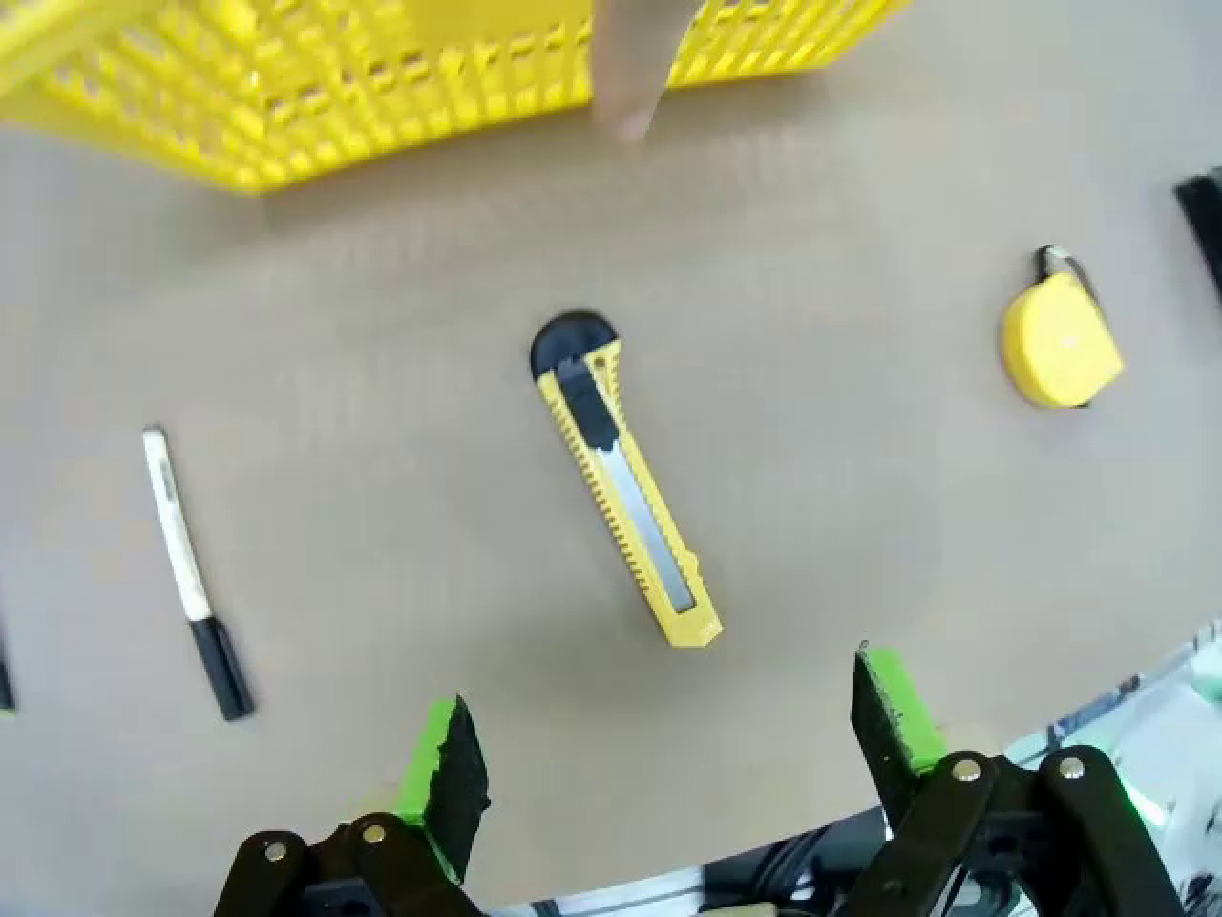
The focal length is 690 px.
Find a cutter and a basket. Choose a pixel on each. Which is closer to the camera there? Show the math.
Cutter: pixel (623, 490), depth ~ 27.6 cm
Basket: pixel (380, 86), depth ~ 19.9 cm
Depths: 19.9 < 27.6
Answer: basket
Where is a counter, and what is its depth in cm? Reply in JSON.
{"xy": [860, 516], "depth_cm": 28.9}
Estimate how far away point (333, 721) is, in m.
0.278
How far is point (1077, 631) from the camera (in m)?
0.300
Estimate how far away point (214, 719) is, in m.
0.275
